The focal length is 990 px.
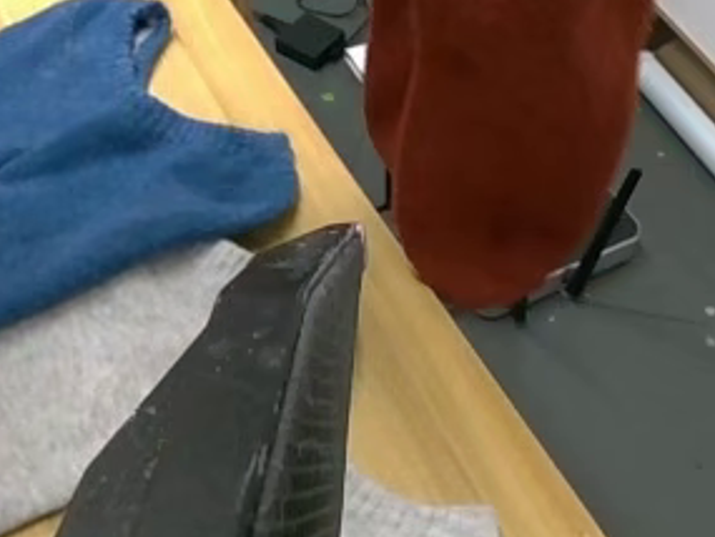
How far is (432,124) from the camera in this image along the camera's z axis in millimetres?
356

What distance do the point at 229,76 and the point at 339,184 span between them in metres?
0.09

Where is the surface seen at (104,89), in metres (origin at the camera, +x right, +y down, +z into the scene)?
(-0.115, -0.083, 0.458)

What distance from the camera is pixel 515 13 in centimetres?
31.2

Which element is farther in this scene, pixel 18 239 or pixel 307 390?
pixel 18 239

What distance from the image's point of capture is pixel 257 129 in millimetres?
456

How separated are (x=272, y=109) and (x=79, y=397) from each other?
16.4cm

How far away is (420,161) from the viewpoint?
0.37m

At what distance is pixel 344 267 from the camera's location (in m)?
0.09

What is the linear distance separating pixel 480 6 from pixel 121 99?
0.20 meters

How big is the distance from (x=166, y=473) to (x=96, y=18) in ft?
1.50

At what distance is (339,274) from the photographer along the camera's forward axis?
90 mm

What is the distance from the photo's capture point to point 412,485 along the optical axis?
357 millimetres

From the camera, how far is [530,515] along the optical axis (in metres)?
0.35

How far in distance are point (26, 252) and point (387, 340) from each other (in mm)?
144

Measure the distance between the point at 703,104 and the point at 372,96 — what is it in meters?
0.94

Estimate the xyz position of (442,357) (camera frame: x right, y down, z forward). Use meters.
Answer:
(0.034, 0.034, 0.388)

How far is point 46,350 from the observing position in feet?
1.26

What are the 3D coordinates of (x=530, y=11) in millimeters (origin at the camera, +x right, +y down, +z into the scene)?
(57, -85, 311)

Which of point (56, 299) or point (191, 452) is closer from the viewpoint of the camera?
point (191, 452)

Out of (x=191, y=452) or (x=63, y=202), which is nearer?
(x=191, y=452)
